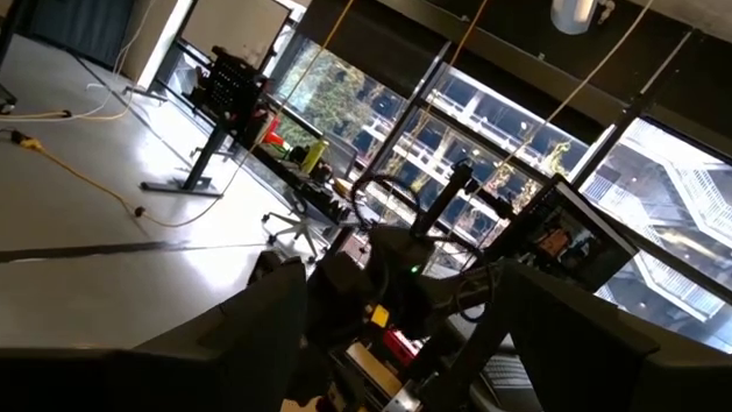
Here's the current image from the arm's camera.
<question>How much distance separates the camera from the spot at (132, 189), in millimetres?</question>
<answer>I'd estimate 2745 millimetres.</answer>
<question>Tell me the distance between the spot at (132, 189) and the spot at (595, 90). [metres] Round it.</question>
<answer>Just about 3.66 metres.</answer>
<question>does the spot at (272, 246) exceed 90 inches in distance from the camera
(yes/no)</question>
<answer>yes</answer>
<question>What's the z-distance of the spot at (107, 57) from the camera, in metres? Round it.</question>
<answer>I'd say 4.52 metres.</answer>
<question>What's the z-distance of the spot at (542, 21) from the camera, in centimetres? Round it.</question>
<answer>The camera is 309 centimetres from the spot at (542, 21).</answer>
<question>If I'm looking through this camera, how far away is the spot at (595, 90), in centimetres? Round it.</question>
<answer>301 centimetres or so.</answer>
